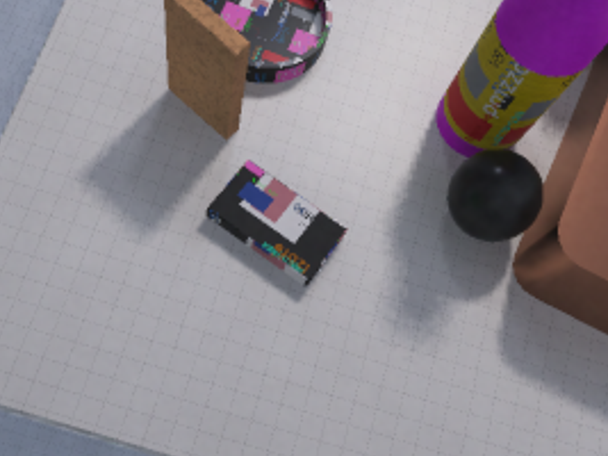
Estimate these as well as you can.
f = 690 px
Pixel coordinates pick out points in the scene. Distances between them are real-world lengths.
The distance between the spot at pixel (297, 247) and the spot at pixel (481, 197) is 111 millimeters.
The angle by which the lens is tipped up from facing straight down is 24 degrees.
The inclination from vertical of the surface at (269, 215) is 90 degrees.
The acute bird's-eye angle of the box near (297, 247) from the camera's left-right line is 35 degrees.
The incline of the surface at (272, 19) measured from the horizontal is 0 degrees.
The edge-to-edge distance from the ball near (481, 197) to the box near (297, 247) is 64 millimeters.
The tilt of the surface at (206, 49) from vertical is 0 degrees.
